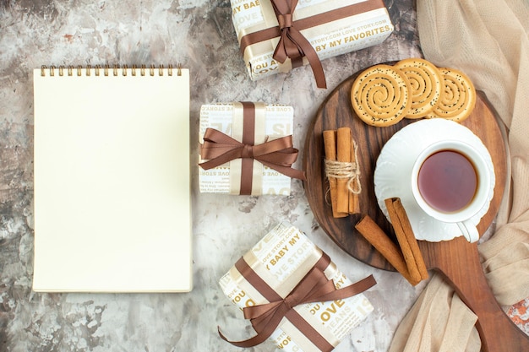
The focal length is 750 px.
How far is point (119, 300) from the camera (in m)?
0.912
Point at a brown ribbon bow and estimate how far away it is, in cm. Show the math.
Position in the image: (296, 297)
Edge pixels: (218, 331), (372, 277)
Apparent span = sqrt((372 - 218)**2 + (331 - 277)**2) = 163 px
True span ~ 18.3 cm
Depth = focal length * true span / apparent span = 750 * 18.3 / 163 = 84.2 cm
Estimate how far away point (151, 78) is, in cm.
88.4
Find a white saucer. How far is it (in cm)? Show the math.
Position in the image: (403, 165)
Edge pixels: (417, 239), (425, 119)
Apparent span = sqrt((425 - 417)**2 + (239 - 119)**2) = 120 px
True span ~ 13.2 cm
Depth = focal length * true span / apparent span = 750 * 13.2 / 120 = 82.5 cm
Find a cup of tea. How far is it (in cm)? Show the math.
Position in the image: (452, 184)
Edge pixels: (437, 142), (473, 241)
Apparent span = sqrt((473 - 437)**2 + (241 - 142)**2) = 105 px
True span ~ 11.2 cm
Depth = focal length * true span / apparent span = 750 * 11.2 / 105 = 80.0 cm
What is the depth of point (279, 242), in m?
0.849
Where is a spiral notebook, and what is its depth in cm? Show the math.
Position in the image: (112, 180)
Edge pixels: (111, 68), (112, 291)
Apparent span = sqrt((112 - 111)**2 + (291 - 68)**2) = 223 px
True span ~ 26.4 cm
Depth = focal length * true span / apparent span = 750 * 26.4 / 223 = 88.8 cm
